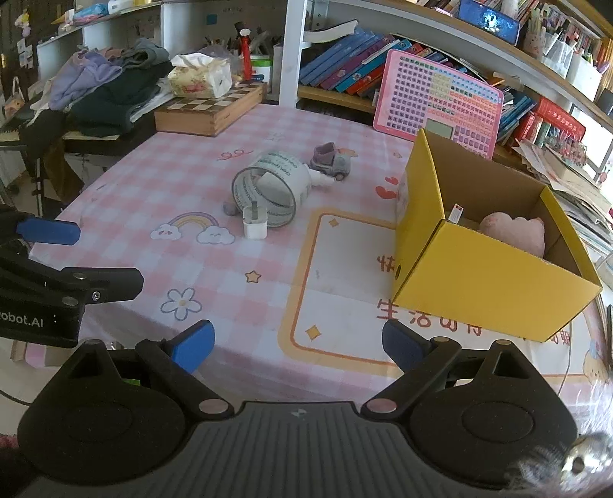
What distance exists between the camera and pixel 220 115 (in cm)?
48.8

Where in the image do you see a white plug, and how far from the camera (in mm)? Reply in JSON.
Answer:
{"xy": [254, 226], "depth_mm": 313}

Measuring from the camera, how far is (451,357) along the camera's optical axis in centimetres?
7.2

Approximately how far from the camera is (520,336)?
0.27 m

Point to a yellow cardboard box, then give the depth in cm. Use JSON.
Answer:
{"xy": [494, 283], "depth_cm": 22.5}

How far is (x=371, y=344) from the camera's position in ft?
0.84

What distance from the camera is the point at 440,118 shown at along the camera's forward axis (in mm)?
560

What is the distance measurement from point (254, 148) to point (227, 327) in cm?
34.4

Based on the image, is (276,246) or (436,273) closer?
(436,273)

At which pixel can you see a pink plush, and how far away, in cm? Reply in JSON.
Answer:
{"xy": [513, 231], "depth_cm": 30.9}

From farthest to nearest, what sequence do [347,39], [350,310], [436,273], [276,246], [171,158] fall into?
[347,39] → [171,158] → [276,246] → [350,310] → [436,273]

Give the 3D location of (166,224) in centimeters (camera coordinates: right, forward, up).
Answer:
(-16.2, 33.4, 4.0)

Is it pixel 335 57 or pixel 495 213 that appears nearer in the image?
pixel 495 213

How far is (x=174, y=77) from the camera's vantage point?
0.48 m

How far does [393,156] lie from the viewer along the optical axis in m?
0.53

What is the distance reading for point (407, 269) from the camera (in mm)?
263

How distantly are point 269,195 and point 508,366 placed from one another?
342 mm

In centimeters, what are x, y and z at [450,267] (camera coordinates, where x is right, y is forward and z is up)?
(13.8, 22.9, -1.0)

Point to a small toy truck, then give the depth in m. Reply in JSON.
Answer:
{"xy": [331, 161], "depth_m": 0.418}

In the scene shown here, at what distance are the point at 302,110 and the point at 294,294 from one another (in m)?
0.53

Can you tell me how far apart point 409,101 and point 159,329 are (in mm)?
663
